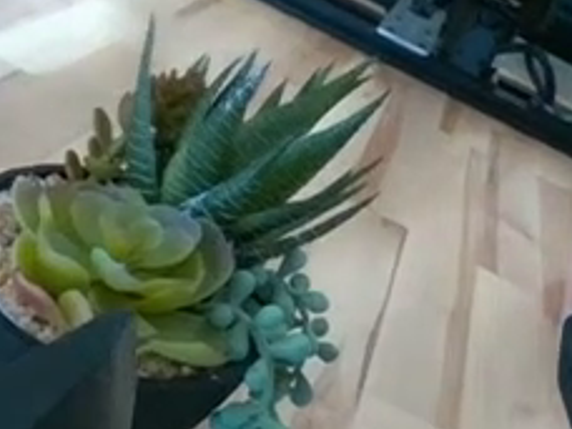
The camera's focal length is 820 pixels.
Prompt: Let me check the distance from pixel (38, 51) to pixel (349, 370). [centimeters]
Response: 26.1

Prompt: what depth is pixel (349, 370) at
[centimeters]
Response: 33.9

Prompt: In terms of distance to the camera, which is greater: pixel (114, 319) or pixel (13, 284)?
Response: pixel (13, 284)

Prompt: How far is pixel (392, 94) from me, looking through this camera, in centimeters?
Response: 63.2

